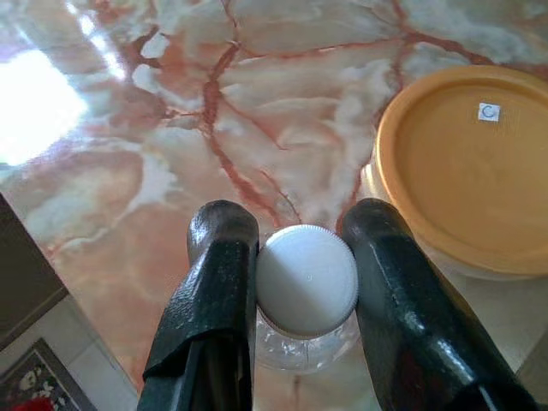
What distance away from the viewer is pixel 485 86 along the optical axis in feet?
0.680

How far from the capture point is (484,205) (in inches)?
7.17

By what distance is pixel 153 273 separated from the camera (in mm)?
223

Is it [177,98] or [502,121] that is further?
[177,98]

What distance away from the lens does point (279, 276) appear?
0.270 feet

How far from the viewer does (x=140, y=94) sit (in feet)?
0.936

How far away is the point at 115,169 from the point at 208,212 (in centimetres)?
20.0

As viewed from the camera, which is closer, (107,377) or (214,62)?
(214,62)

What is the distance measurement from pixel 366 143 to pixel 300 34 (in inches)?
4.87

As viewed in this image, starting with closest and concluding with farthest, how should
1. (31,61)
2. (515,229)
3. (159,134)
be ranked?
(515,229) → (159,134) → (31,61)

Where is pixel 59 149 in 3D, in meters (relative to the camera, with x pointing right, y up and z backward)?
(-0.169, 0.042, -0.267)

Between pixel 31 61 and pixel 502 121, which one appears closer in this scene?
pixel 502 121

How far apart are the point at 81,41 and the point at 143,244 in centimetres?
21.5

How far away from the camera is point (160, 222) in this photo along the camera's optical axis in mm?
238

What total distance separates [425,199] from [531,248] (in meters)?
0.053

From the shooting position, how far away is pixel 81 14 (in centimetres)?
33.3

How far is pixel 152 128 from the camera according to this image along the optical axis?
27.0cm

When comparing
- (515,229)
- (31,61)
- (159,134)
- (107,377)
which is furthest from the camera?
(107,377)

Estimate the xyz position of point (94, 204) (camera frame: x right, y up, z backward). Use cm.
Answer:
(-13.0, -0.1, -24.6)

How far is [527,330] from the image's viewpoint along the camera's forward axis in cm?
19.9

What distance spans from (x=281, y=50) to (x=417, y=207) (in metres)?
0.195

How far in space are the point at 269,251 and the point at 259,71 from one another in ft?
0.783

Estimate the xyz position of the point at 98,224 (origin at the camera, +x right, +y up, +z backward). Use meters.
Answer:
(-0.124, -0.015, -0.239)
